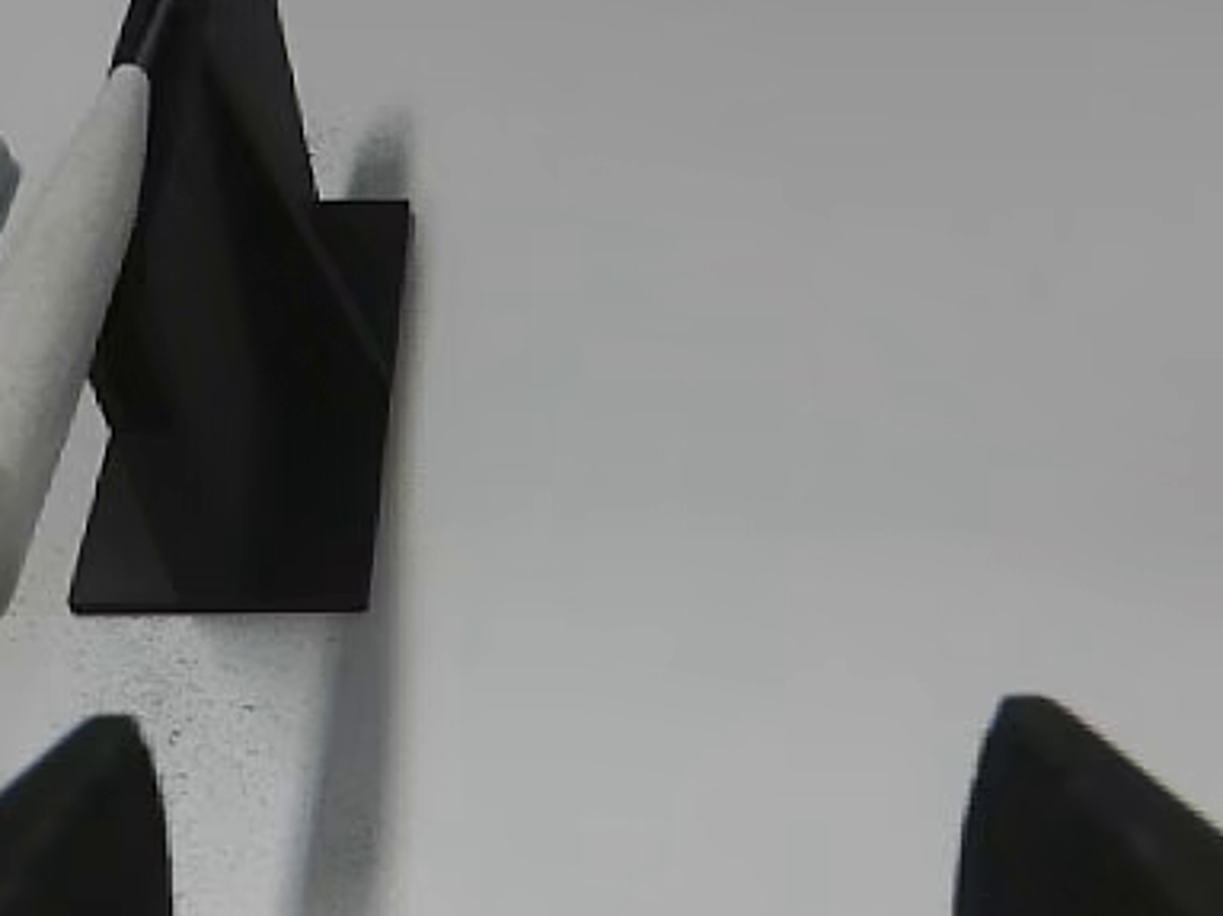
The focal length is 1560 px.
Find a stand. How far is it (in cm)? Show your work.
Position in the image: (247, 343)
Opposite edges: (219, 612), (277, 8)
Span in pixels = sqrt((277 - 219)**2 + (612 - 8)**2) = 607 px
Real span ~ 16.8 cm
Depth = focal length * real span / span in pixels = 1560 * 16.8 / 607 = 43.2 cm
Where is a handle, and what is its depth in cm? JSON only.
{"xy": [30, 371], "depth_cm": 26.7}
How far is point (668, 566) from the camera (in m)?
0.416
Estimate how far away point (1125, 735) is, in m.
0.384
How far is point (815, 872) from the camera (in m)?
0.364
